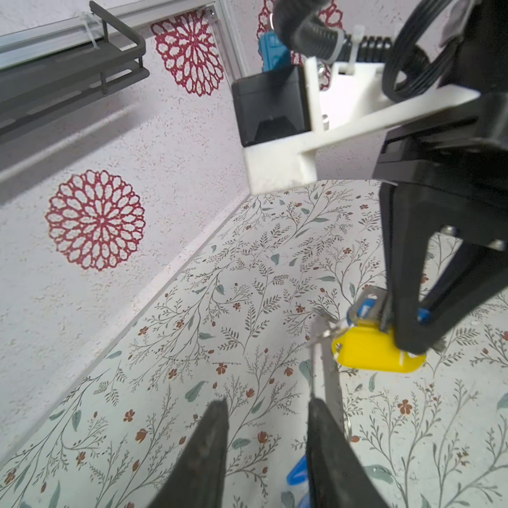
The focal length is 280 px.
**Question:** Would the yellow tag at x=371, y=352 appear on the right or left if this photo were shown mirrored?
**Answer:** left

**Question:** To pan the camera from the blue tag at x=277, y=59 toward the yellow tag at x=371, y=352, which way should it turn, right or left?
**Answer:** right

